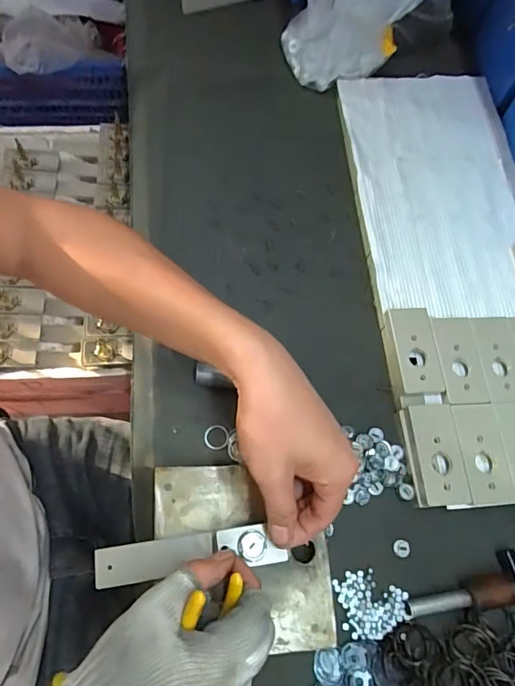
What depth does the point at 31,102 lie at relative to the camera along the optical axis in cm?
100.6

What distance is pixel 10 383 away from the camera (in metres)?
0.676

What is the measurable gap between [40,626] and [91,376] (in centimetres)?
33.1

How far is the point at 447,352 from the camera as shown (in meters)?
0.468

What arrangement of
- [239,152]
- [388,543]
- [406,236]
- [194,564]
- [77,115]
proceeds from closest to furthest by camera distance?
[194,564] → [388,543] → [406,236] → [239,152] → [77,115]

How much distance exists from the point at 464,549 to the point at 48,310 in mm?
663

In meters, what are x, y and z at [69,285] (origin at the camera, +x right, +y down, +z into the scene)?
(-0.152, -0.046, 0.352)

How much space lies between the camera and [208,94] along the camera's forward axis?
0.627 m

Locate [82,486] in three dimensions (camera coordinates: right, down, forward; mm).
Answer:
(-202, 166, 499)

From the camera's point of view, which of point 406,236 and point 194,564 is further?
point 406,236

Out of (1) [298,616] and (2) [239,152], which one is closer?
(1) [298,616]

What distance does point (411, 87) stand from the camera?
2.134 ft

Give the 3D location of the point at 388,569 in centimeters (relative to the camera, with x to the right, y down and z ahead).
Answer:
(11.7, 20.6, 40.2)

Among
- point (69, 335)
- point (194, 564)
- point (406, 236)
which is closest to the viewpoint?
point (194, 564)

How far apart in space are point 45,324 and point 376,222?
1.730 ft

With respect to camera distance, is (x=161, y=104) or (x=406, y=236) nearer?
(x=406, y=236)

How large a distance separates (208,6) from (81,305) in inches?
22.60

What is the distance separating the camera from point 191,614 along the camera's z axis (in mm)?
273

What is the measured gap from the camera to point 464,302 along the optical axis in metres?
0.496

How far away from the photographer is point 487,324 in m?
0.485

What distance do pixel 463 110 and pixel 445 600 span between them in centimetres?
61.1

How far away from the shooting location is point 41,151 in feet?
2.639

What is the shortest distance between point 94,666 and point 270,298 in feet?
1.198
